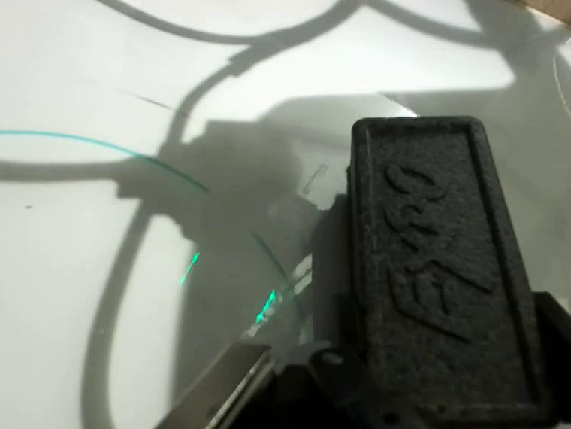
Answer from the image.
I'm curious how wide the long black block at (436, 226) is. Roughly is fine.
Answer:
5 centimeters or so.
